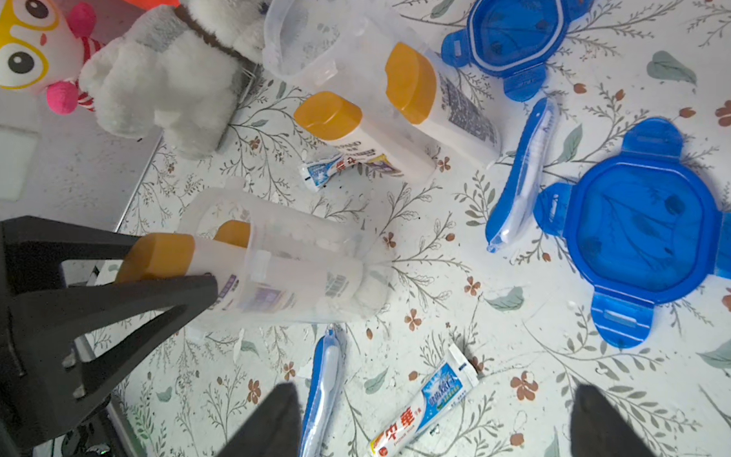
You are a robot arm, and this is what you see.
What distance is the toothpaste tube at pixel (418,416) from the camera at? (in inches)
Roughly 12 in.
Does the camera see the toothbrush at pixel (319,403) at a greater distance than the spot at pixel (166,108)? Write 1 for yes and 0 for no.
0
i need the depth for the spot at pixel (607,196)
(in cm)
Around 26 cm.
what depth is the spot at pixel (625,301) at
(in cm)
Close to 24 cm.
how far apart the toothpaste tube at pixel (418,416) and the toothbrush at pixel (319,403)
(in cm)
They're about 9 cm apart.
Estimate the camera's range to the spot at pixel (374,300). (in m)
Around 0.35 m.
